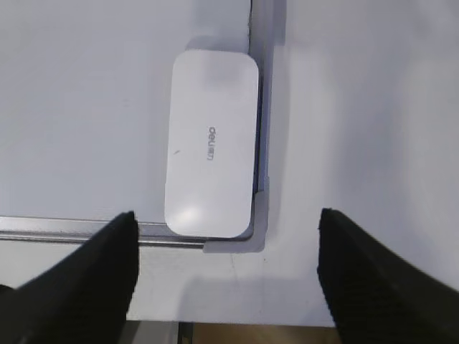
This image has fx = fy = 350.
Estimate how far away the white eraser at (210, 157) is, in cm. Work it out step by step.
Physical span ≈ 13.4 cm
Edges: (206, 237), (217, 50)
Apparent span = sqrt((217 - 206)^2 + (237 - 50)^2) = 187 px
Distance from the camera = focal length * physical span / apparent span = 350 * 13.4 / 187 = 25.1 cm
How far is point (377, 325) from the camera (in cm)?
7.9
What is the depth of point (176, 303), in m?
0.29
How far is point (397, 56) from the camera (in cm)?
29.5
